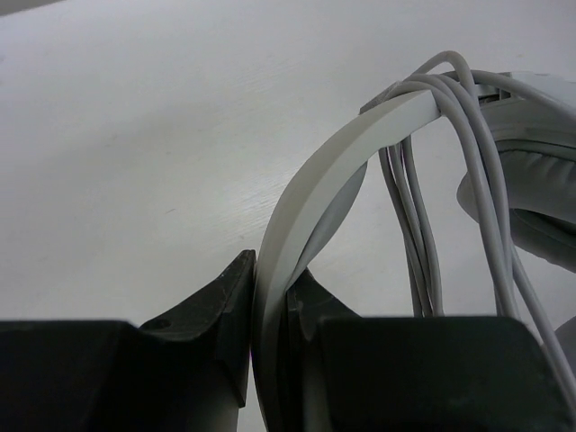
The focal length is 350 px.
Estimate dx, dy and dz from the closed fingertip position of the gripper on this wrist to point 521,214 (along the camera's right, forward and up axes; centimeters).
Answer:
(10.7, 0.2, 1.9)

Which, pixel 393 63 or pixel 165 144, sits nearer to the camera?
pixel 165 144

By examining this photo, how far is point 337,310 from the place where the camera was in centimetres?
8.3

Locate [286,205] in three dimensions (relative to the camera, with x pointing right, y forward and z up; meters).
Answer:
(-0.001, 0.106, 0.005)

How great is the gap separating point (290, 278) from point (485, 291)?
417mm

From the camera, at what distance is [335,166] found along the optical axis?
98 mm

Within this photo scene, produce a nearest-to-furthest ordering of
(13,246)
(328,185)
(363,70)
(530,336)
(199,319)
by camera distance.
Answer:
(530,336) < (199,319) < (328,185) < (13,246) < (363,70)

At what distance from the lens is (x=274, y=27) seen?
43.8 centimetres

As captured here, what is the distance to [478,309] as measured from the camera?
427mm

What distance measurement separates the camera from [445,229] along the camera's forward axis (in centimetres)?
43.7

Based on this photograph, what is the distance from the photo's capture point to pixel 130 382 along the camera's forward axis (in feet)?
0.117

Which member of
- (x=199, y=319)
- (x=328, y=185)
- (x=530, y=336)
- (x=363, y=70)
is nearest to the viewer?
(x=530, y=336)

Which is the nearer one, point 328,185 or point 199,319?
point 199,319

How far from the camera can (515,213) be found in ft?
0.505

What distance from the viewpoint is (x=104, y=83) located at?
15.23 inches

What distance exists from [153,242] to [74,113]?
0.164 m

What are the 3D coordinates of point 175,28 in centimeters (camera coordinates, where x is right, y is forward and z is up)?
(-13.6, 41.3, 22.8)

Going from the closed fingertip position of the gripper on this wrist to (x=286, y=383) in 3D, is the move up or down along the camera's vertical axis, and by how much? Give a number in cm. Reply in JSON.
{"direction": "down", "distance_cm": 3.2}

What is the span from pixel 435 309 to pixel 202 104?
34.9 cm

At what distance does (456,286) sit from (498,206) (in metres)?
0.359

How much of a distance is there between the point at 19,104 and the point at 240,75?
238mm

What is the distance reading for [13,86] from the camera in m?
0.368

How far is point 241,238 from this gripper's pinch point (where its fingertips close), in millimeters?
244

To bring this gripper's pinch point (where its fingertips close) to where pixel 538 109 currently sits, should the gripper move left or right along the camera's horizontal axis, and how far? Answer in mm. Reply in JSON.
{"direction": "right", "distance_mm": 89}

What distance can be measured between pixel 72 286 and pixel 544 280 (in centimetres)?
55.5

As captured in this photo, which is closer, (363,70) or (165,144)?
(165,144)

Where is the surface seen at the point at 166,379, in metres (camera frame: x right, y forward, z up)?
(-0.016, 0.045, -0.021)
